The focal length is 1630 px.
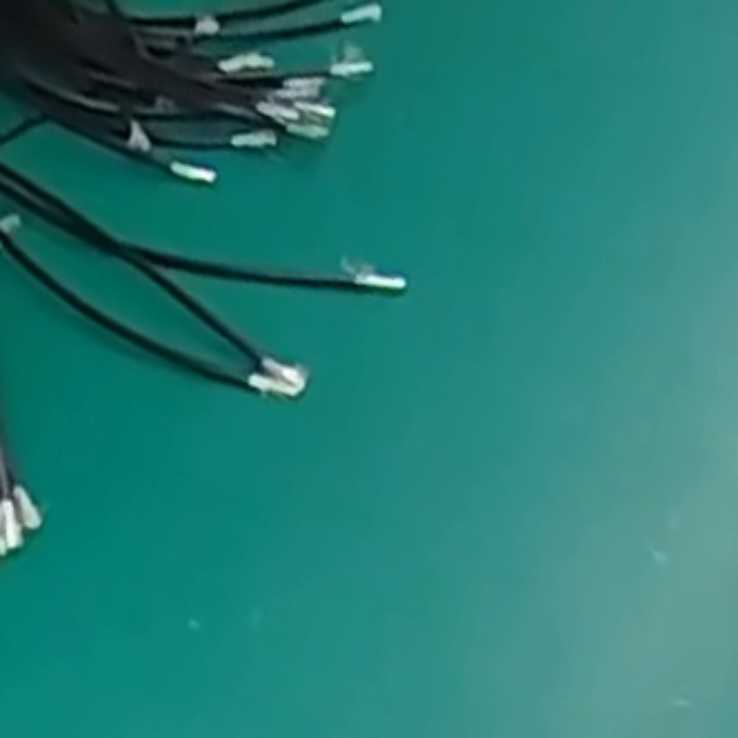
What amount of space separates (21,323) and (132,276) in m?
0.041

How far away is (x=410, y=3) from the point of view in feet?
2.219

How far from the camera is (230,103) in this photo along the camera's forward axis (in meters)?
0.629

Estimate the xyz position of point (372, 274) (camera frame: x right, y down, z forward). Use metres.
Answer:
(0.001, -0.033, 0.561)

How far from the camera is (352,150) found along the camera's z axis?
607 millimetres

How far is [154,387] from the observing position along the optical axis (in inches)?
21.00

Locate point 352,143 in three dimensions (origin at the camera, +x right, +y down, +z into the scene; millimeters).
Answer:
(-6, -85, 608)

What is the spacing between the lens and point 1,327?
56.1 cm

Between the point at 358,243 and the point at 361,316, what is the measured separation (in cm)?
3.3

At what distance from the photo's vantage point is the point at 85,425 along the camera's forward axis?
0.526 meters

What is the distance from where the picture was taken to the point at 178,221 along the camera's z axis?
592 millimetres

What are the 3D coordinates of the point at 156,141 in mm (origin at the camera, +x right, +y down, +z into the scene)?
(-82, -88, 625)

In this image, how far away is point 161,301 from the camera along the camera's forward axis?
0.559 m

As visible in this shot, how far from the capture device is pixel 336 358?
0.540m

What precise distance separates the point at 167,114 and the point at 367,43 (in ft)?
0.283
